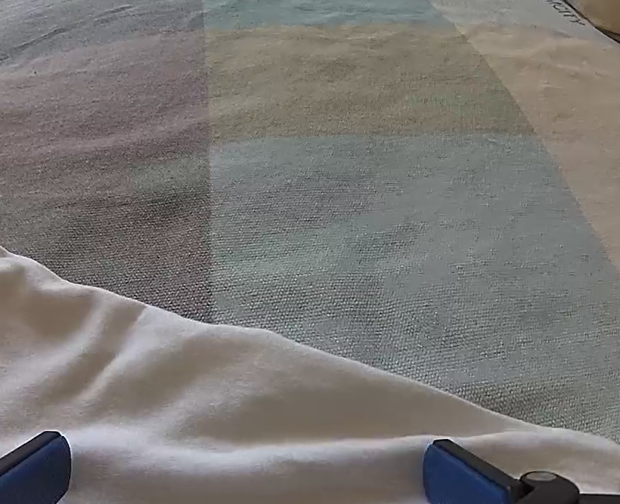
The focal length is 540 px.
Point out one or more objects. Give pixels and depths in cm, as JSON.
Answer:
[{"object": "striped bedspread", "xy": [268, 138], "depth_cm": 25.8}]

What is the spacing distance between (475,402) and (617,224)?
13.0cm

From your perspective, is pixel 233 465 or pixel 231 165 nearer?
pixel 233 465

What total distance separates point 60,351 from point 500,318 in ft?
0.515

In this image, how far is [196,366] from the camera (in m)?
0.166

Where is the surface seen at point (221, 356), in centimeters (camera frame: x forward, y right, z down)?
(16.7, -2.7, 3.2)

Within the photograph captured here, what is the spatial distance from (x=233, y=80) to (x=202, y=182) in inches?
3.44

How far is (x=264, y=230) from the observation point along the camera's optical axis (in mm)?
218

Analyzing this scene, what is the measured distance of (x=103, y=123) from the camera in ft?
0.864

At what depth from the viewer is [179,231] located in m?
0.215

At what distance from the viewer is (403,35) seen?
1.129 ft

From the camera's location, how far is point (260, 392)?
0.160 metres

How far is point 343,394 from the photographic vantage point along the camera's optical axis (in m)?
0.161

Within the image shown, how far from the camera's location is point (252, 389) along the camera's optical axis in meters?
0.160

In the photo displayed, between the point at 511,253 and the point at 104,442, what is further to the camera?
the point at 511,253

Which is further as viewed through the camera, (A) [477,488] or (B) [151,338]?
(B) [151,338]

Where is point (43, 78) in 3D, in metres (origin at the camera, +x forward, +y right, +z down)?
(0.297, -0.158, -0.110)

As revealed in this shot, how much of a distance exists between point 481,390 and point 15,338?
0.525ft
